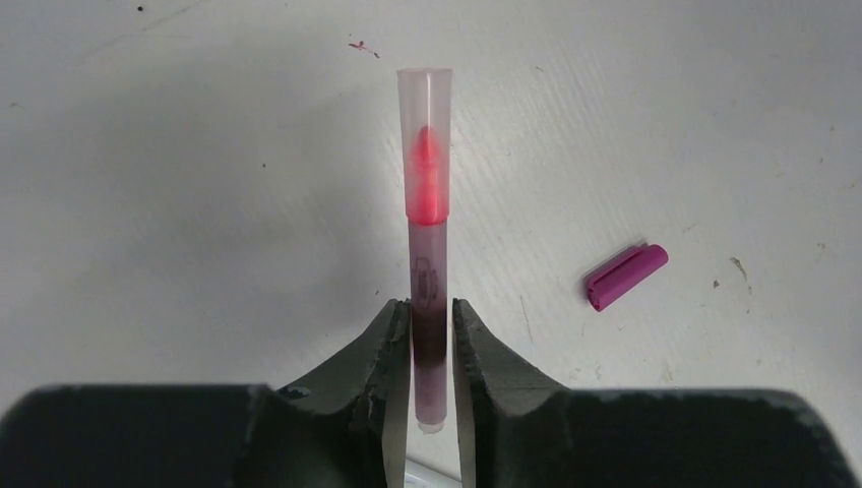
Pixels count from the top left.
Question: From the wrist camera view, how far is the small translucent pink pen cap @ [423, 155] from the fingertips? Reply in plain English.
Answer: Distance from the fingertips to the small translucent pink pen cap @ [423, 155]: 0.058 m.

